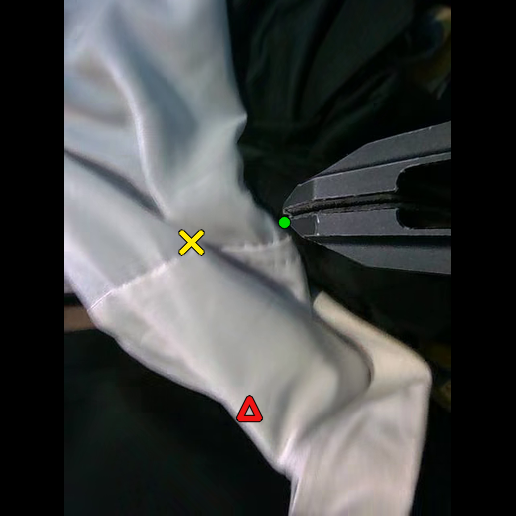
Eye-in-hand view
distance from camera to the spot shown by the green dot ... 11.5 cm
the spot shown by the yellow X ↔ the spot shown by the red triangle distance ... 6.3 cm
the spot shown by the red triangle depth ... 11.7 cm
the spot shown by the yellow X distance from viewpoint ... 11.7 cm
